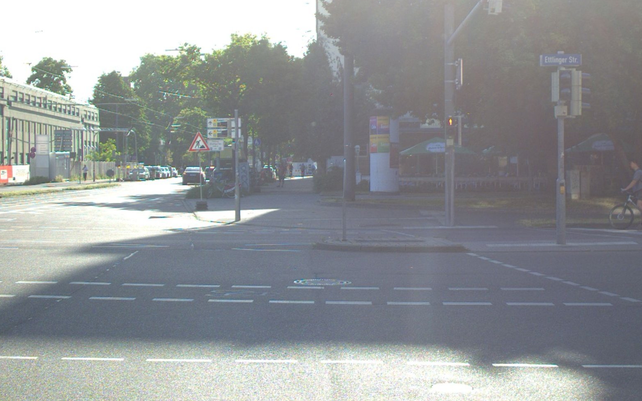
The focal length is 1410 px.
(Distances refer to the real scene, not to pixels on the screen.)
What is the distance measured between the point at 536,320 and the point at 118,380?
5.89m

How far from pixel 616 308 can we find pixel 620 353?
12.3 ft

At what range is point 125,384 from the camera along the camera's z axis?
10378 mm

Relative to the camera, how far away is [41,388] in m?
10.0

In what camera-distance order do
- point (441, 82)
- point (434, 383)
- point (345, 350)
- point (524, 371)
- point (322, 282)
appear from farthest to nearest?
1. point (441, 82)
2. point (322, 282)
3. point (345, 350)
4. point (524, 371)
5. point (434, 383)

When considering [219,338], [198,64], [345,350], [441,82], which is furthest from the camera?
[198,64]

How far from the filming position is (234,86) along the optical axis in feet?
251

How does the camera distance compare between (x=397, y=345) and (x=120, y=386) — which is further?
(x=397, y=345)

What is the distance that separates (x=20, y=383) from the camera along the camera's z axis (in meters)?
10.1

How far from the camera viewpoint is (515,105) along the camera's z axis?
47.4m

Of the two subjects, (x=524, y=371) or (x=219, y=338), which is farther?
(x=219, y=338)

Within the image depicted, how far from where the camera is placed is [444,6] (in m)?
44.5

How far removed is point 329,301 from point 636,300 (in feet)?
12.1

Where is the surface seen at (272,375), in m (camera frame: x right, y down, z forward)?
(-0.37, 1.31, 10.65)

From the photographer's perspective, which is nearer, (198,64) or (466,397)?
(466,397)

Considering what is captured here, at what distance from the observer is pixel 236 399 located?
9691 millimetres

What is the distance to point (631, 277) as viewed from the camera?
19757mm

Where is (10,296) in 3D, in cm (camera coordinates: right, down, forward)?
(-364, 112, 1660)

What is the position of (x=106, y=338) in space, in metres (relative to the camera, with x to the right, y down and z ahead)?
(-1.97, 1.26, 12.97)

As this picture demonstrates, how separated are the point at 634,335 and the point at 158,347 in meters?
4.66

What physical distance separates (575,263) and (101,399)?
44.4ft

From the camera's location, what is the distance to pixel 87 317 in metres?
14.6

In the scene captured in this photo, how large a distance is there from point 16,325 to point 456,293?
20.3ft
